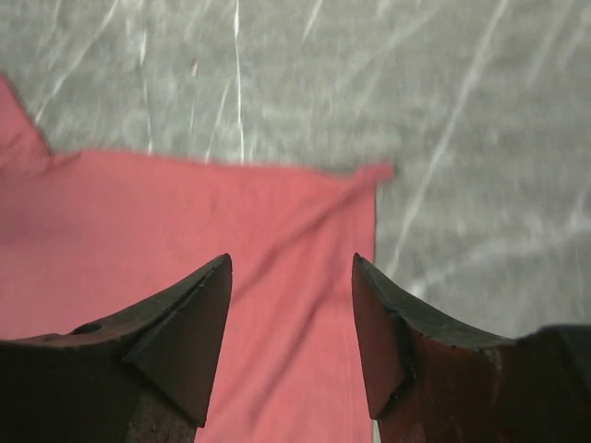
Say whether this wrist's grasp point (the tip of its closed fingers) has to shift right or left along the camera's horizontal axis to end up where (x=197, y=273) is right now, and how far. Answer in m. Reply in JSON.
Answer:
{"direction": "left", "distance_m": 0.030}

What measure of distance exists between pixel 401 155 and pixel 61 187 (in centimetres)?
35.0

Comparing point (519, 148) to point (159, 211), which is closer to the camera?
point (519, 148)

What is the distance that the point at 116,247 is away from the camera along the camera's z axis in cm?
37.4

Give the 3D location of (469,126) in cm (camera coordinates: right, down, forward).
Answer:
(13.8, -7.7, 29.9)

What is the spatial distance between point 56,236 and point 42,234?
1.9 cm

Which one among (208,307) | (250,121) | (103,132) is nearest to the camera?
(208,307)

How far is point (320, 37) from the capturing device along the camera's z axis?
320mm

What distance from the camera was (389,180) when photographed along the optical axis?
315 millimetres

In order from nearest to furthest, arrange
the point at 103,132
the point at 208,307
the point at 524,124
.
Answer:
the point at 208,307 → the point at 524,124 → the point at 103,132

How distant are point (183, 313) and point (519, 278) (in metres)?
0.29

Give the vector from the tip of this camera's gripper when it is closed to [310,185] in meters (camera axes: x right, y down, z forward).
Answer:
(0.012, -0.050, 0.180)

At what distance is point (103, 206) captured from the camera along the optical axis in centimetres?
37.4

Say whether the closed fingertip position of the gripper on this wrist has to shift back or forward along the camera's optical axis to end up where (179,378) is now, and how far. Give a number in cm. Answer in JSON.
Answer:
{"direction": "back", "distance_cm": 6.0}

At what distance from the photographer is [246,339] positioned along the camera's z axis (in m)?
0.35

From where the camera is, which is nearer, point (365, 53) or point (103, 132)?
point (365, 53)

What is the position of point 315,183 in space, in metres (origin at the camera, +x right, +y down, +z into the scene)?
(0.011, -0.033, 0.328)

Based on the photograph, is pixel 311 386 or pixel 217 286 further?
pixel 311 386

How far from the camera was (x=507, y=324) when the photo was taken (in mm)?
301

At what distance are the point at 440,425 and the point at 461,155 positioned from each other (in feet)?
0.92

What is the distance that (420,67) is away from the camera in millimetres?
305

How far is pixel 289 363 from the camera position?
0.34 m

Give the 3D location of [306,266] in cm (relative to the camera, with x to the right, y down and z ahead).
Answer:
(0.3, 4.2, 33.4)

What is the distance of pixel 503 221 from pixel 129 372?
0.31 metres

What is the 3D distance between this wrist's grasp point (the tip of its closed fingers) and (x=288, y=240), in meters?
0.19

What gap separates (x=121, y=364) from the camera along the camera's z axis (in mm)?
61

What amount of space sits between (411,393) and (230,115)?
31.6 centimetres
